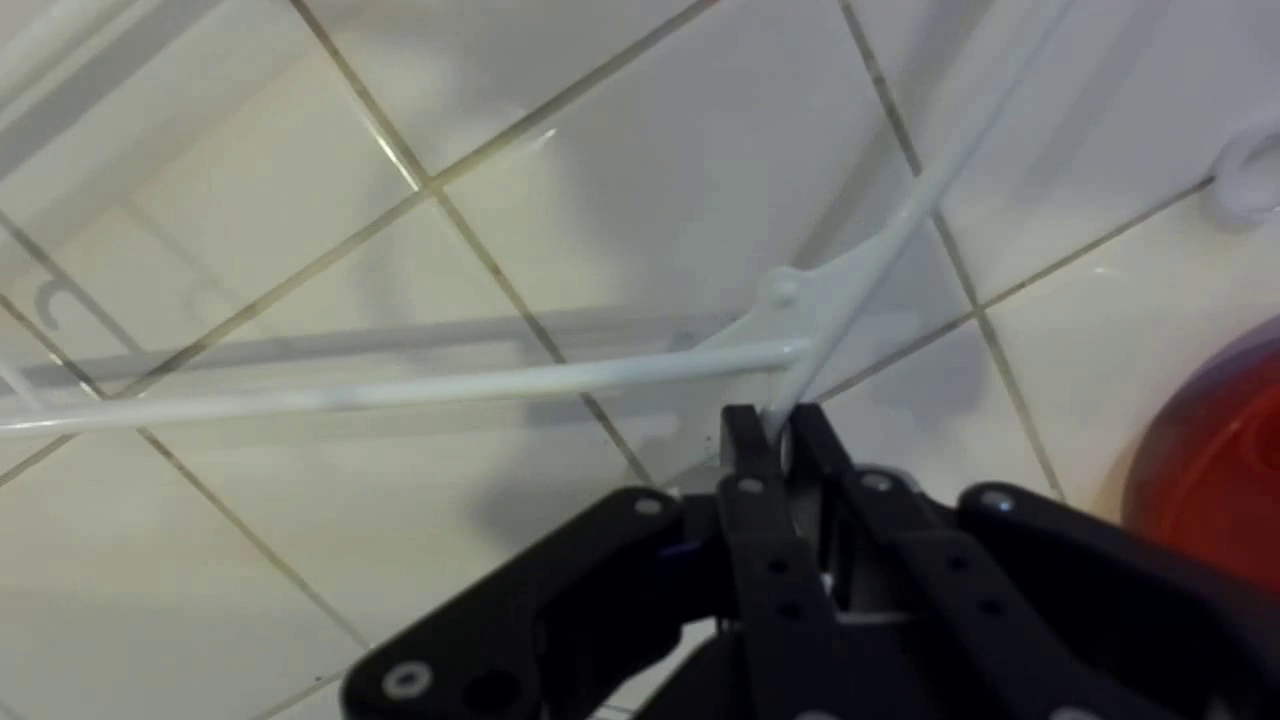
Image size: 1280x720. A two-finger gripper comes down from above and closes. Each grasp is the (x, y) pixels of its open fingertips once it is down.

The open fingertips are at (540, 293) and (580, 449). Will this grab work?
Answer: Yes

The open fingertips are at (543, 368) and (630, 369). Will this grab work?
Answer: No

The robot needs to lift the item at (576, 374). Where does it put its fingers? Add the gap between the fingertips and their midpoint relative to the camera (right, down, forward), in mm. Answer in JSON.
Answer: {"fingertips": [[554, 326], [580, 418]], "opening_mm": 30, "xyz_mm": [-22, 3, 211]}

